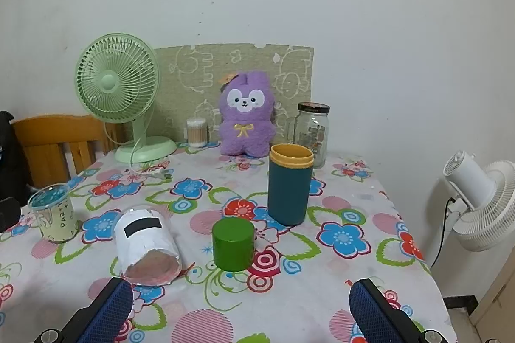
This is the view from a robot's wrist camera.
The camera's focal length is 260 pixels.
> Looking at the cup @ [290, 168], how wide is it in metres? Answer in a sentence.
The breadth of the cup @ [290, 168] is about 0.058 m.
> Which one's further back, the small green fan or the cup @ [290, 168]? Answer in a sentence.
Between the small green fan and the cup @ [290, 168], the greater distance from the camera belongs to the small green fan.
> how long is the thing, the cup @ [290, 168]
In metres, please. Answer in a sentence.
The span of the cup @ [290, 168] along its longest direction is 0.121 m.
